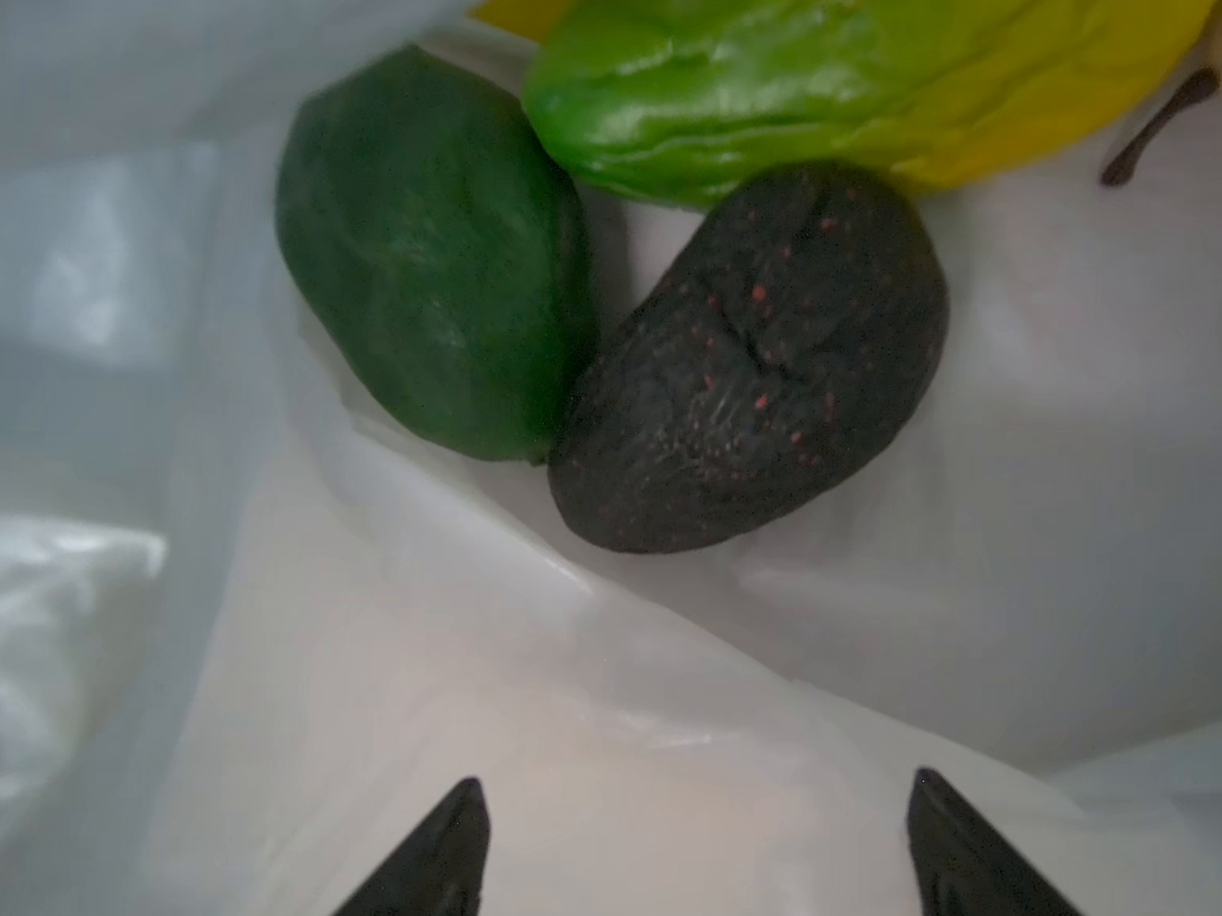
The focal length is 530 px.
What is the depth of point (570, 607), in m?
0.16
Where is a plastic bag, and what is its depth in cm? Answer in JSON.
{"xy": [1117, 545], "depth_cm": 12.0}
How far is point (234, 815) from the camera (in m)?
0.21
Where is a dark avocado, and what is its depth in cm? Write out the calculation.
Position in the image: (759, 377)
Edges: (653, 294), (862, 465)
Apparent size = sqrt((862 - 653)^2 + (465 - 294)^2) = 270 px
Actual size ≈ 5.0 cm
Distance = focal length * actual size / apparent size = 530 * 5.0 / 270 = 9.8 cm
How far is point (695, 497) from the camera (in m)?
0.10
